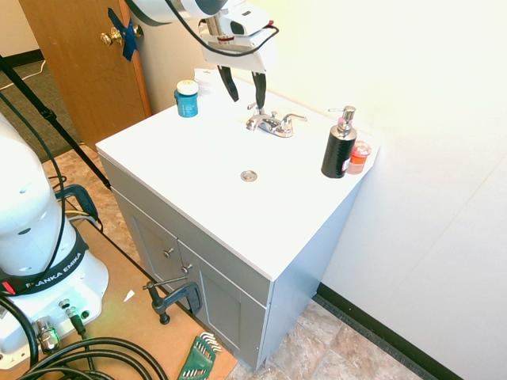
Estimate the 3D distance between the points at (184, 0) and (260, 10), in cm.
15.7
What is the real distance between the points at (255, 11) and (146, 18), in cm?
20.0
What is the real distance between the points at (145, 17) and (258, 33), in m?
0.21
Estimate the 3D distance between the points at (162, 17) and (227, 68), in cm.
20.1
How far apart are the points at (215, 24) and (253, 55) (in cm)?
9.3
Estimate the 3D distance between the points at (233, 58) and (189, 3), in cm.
17.4
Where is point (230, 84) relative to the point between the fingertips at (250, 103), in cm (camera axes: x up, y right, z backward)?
4.3, -4.9, 1.0
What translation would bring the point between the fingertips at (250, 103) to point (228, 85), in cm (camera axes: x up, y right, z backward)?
4.3, -5.3, 0.3
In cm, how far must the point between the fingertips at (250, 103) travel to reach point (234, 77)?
7.0
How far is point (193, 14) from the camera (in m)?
0.54
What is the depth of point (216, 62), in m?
0.72
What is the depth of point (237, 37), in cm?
61.2
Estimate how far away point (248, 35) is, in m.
0.59
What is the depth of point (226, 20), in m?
0.59
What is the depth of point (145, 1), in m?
0.53
